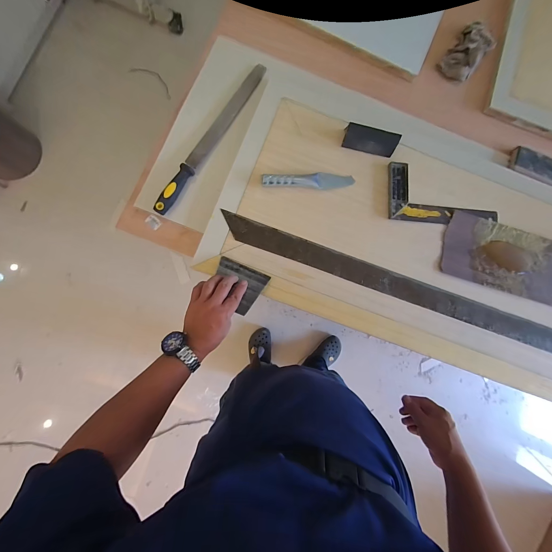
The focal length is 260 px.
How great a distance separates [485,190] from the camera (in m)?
0.628

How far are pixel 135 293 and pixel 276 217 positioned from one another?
1.822m

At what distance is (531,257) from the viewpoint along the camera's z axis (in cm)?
57.7

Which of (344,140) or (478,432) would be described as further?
(478,432)

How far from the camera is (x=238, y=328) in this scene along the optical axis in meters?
1.272

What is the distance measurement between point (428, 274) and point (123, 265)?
1886 mm

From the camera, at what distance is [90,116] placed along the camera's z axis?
1343 mm

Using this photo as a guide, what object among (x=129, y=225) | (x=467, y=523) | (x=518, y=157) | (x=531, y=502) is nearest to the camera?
(x=467, y=523)

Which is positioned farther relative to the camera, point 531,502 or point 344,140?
point 531,502

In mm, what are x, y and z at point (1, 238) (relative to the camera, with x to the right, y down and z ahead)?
(-1395, -188, 1306)

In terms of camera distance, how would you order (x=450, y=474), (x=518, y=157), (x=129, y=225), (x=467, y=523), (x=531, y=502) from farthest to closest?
1. (x=531, y=502)
2. (x=518, y=157)
3. (x=129, y=225)
4. (x=450, y=474)
5. (x=467, y=523)

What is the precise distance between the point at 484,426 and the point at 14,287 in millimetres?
2849

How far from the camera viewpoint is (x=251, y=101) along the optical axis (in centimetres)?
57.9

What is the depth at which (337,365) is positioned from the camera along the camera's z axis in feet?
4.153

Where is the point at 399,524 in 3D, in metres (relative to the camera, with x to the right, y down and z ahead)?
(0.113, 0.227, 0.235)

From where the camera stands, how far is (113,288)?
75.38 inches

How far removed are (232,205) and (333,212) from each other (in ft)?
0.716

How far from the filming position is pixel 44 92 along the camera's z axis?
4.262ft

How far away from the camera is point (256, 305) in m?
1.300

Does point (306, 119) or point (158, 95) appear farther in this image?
point (158, 95)

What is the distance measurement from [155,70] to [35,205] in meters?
0.947

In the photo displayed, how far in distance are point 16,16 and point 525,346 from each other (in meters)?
2.323

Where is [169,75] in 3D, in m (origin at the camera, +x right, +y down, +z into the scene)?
(-0.572, -1.078, 1.386)
